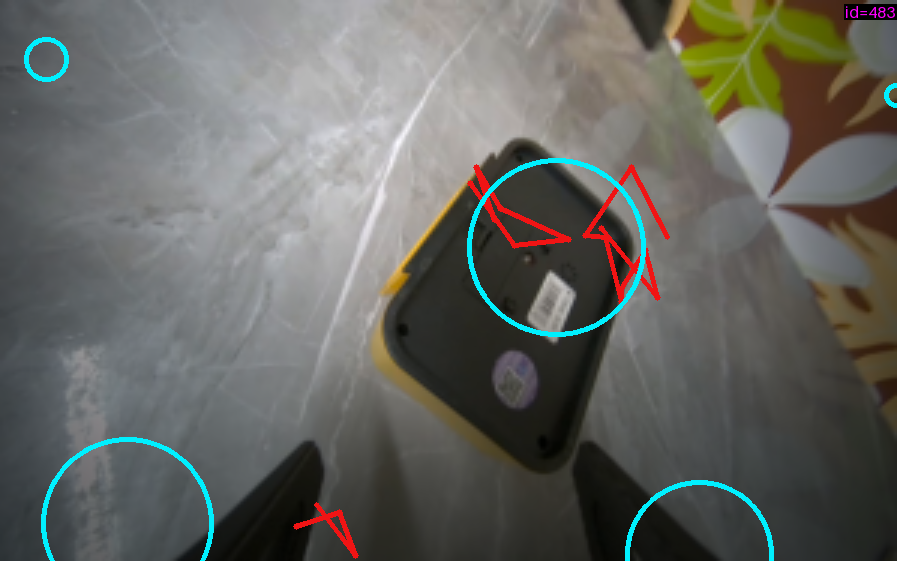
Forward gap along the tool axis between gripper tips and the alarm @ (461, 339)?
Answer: 5.0 cm
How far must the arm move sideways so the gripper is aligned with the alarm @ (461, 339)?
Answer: Right 0.6 cm
